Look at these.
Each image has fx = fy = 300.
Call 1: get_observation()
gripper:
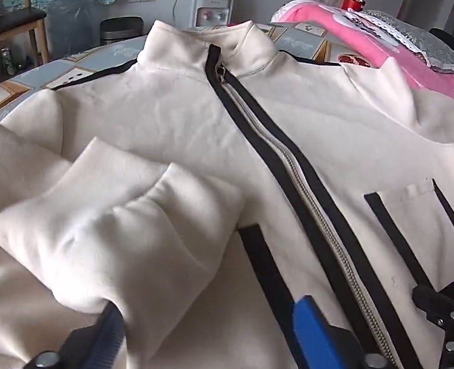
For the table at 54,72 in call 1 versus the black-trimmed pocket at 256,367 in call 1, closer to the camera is the black-trimmed pocket.
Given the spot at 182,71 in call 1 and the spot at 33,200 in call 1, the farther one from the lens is the spot at 182,71 in call 1.
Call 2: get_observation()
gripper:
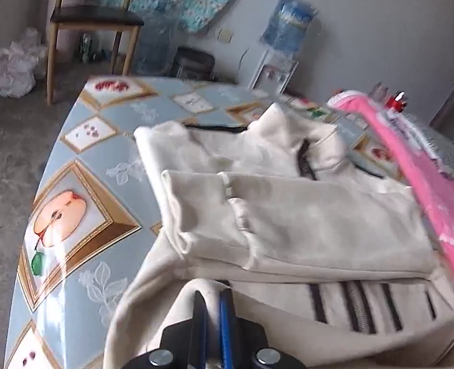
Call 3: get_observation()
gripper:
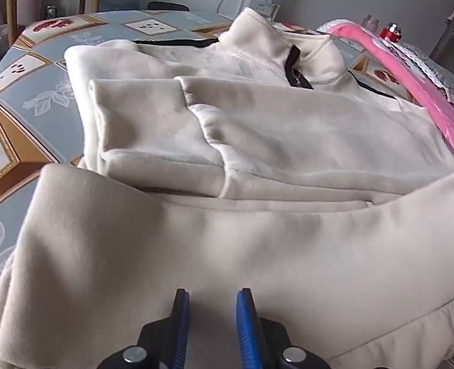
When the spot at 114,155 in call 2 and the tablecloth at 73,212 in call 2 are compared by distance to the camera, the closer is the tablecloth at 73,212 in call 2.
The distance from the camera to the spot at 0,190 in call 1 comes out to 17.2 cm.
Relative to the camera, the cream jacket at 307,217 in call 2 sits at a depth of 35.2 cm.
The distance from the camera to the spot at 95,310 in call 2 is 20.2 cm.
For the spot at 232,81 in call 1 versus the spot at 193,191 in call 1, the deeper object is the spot at 232,81 in call 1.
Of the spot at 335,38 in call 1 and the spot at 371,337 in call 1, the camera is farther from the spot at 335,38 in call 1.
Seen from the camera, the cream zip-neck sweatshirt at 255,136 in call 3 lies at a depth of 20.7 cm.
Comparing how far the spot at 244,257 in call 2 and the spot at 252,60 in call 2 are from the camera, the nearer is the spot at 244,257 in call 2.
